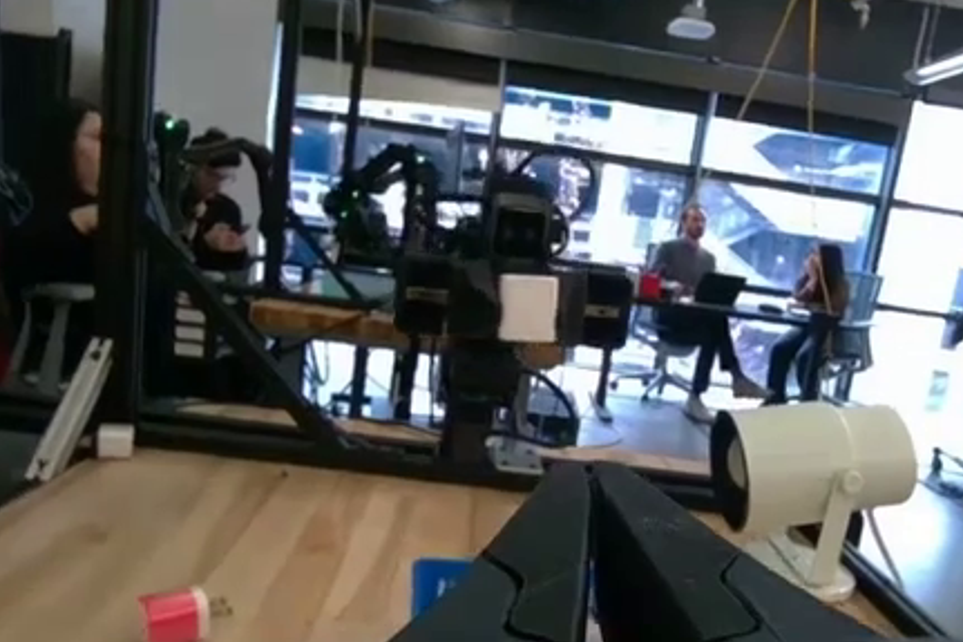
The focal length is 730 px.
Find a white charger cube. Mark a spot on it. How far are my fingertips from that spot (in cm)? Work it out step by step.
Where the fingertips would meet: pixel (602, 500), depth ≈ 10.9 cm
White charger cube: pixel (528, 291), depth ≈ 57.0 cm
Ahead = object depth - fingertip depth = 57.0 - 10.9 = 46.1 cm
Right of the fingertips ≈ -1.3 cm
Down from the fingertips ≈ -8.4 cm
Distance = √(ahead² + right² + down²) = √(46.1² + (-1.3)² + (-8.4)²) = 46.9 cm
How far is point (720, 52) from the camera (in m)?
4.126
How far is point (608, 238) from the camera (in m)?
4.385
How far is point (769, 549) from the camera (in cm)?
65.9
